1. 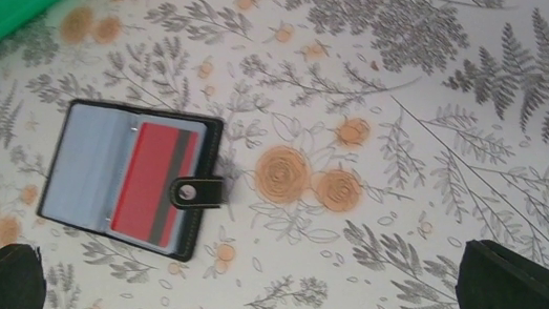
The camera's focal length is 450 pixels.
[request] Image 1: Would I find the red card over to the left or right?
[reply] Left.
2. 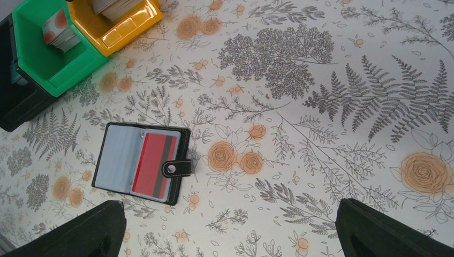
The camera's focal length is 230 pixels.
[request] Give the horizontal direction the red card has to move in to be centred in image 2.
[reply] Right.
